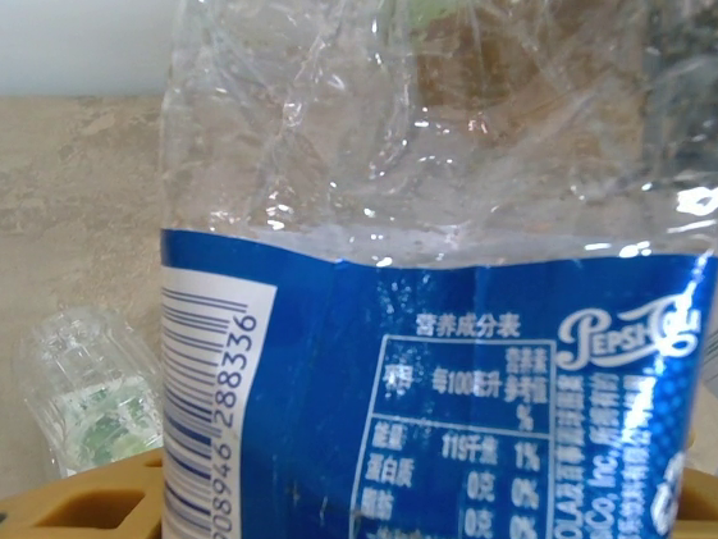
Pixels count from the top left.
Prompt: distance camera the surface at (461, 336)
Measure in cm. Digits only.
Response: 5.0

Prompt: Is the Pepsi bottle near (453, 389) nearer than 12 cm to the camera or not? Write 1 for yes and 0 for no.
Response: 1

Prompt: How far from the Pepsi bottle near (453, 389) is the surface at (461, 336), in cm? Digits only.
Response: 0.5

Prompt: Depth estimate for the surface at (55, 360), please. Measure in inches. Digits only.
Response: 10.2

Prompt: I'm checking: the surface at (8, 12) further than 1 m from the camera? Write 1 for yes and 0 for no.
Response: 0

